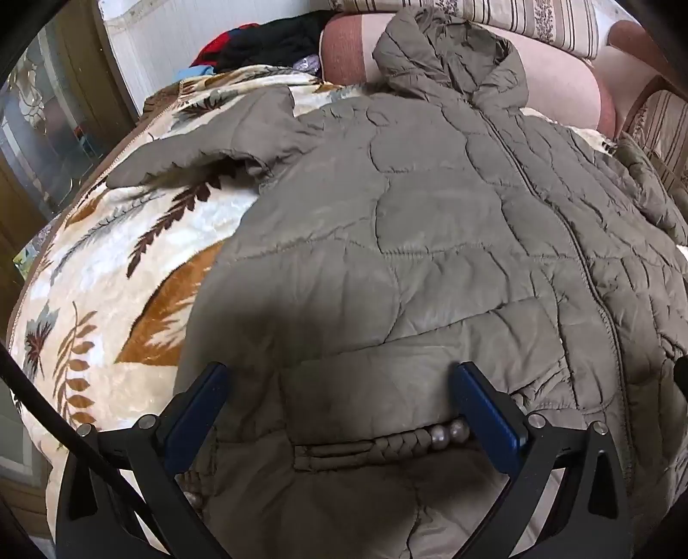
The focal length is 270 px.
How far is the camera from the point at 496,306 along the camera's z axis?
11.6cm

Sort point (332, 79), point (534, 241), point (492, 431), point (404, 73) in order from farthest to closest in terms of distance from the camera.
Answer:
point (332, 79), point (404, 73), point (534, 241), point (492, 431)

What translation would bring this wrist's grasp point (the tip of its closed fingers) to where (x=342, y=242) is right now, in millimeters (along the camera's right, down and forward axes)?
(0, -61, 21)

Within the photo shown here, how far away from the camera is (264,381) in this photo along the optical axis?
112 mm

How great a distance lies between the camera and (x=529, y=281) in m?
0.12

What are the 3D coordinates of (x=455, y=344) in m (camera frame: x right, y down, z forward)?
(0.050, 0.025, 0.108)

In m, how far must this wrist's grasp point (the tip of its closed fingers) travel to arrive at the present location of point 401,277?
0.05

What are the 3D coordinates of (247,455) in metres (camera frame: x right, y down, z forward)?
(-0.043, 0.075, 0.095)

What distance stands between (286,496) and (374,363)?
0.237 ft

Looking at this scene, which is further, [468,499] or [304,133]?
[304,133]

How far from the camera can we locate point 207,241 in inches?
8.13

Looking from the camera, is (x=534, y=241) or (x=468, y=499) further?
(x=534, y=241)

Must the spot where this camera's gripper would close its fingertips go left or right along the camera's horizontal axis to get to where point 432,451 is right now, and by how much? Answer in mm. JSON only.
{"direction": "right", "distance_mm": 38}

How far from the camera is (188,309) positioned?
0.17 meters

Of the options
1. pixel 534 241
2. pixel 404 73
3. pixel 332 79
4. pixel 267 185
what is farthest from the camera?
pixel 332 79

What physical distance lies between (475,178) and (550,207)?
76 mm

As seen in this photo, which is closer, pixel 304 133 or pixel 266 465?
pixel 266 465

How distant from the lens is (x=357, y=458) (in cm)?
9.2

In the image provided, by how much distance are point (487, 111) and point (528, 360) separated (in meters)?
0.36

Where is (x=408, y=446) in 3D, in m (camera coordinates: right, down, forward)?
(0.027, 0.064, 0.091)

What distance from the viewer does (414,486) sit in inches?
3.27

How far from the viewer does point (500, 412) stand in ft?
0.22

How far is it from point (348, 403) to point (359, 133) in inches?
9.71

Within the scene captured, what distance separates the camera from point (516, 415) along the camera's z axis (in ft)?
0.21

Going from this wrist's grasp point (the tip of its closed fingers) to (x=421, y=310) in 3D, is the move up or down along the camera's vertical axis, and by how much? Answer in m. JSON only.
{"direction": "up", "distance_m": 0.024}

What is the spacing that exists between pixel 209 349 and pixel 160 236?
6.77 inches

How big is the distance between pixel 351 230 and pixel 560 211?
188 mm
